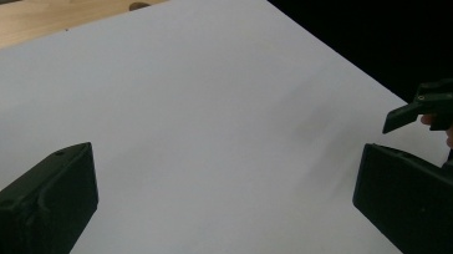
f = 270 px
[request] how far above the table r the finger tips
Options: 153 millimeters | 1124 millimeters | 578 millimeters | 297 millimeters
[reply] 153 millimeters
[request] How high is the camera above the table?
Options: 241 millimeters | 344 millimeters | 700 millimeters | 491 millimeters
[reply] 241 millimeters
